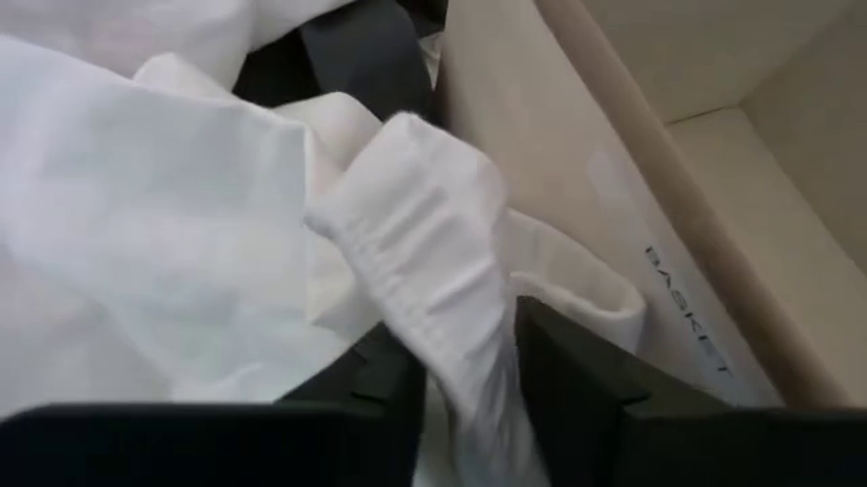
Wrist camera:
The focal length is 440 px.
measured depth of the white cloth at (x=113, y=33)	5.7in
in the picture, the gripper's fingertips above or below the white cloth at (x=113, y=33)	below
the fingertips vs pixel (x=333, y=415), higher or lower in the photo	higher
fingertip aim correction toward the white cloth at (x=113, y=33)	4.6in left / 2.8in up
